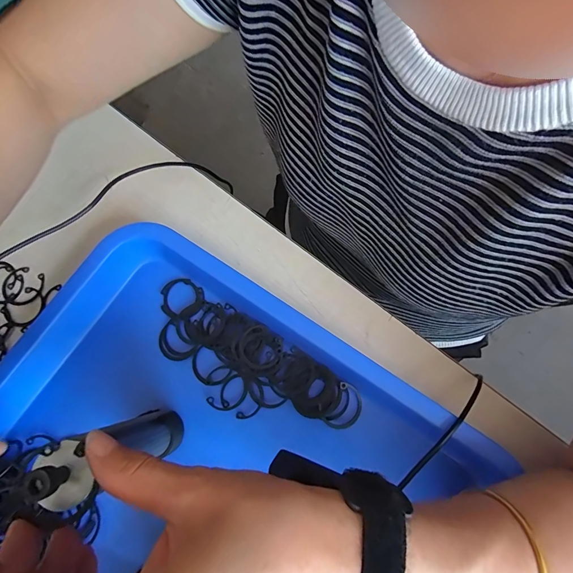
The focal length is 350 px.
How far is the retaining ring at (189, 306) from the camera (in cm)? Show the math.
Edge pixels: (162, 300), (206, 300)
True span ≈ 3.9 cm
Span in the image = 206 - 162 = 44 px
Distance = focal length * true span / span in the image = 350 * 3.9 / 44 = 31.0 cm
